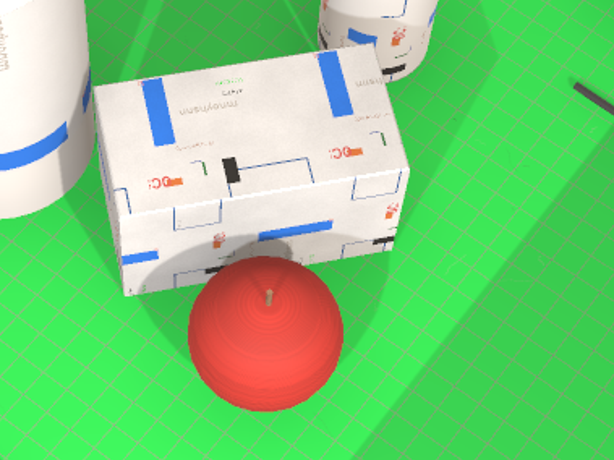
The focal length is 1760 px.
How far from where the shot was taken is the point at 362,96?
738 mm

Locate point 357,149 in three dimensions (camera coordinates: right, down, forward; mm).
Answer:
(21, -33, 726)

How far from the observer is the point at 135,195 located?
71.0 centimetres

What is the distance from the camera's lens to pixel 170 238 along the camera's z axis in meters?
0.73

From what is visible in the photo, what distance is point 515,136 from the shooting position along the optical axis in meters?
0.82

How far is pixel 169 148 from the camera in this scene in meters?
0.72

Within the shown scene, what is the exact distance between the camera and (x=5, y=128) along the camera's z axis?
0.72 meters

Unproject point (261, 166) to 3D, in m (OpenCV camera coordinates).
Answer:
(-0.019, -0.026, 0.720)

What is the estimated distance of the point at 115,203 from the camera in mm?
711

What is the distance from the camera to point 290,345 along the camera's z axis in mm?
704

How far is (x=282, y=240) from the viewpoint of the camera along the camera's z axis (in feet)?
2.48
